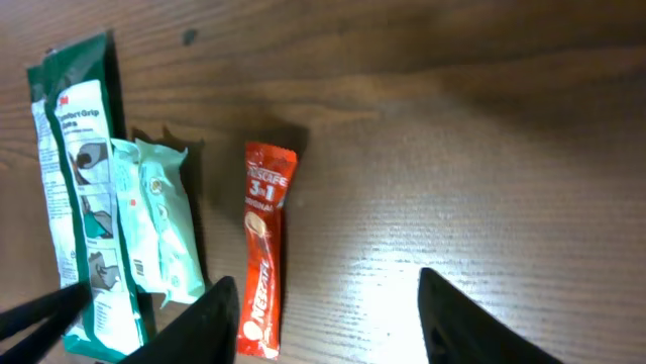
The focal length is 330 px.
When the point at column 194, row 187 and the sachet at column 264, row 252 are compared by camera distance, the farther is the point at column 194, row 187.
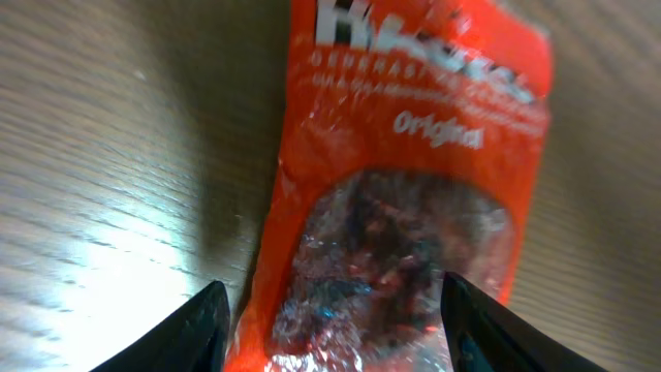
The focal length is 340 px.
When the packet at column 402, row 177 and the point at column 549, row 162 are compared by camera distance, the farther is the point at column 549, row 162.
